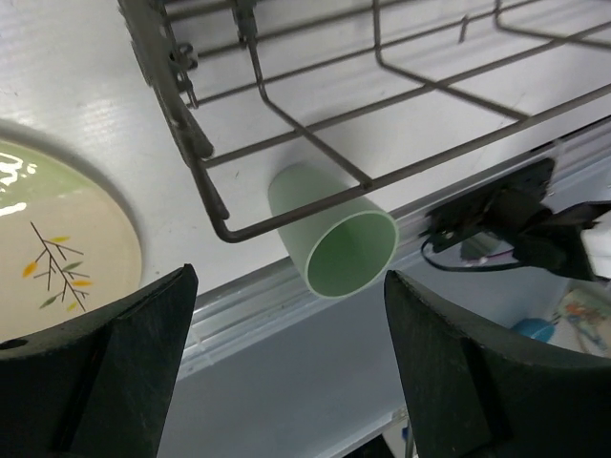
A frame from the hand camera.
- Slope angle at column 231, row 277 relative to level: 0 deg
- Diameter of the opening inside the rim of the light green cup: 72 mm
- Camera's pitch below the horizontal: 47 deg
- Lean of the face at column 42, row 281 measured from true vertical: 90 deg
